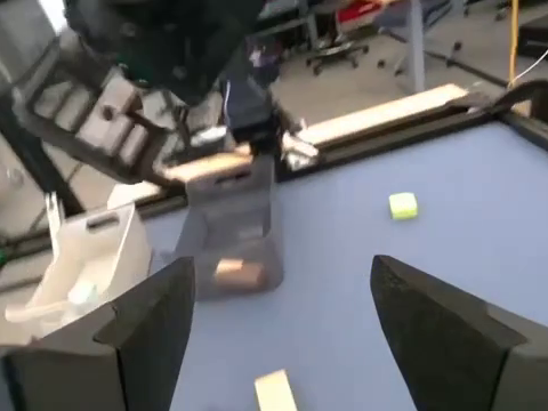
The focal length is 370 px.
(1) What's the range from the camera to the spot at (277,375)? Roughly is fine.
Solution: roughly 0.33 meters
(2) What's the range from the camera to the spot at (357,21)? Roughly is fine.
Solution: roughly 3.55 meters
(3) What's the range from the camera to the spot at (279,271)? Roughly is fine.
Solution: roughly 0.43 meters
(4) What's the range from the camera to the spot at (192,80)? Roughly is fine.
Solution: roughly 0.15 meters
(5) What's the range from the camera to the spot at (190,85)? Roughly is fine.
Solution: roughly 0.15 meters
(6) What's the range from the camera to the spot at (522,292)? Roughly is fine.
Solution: roughly 0.35 meters
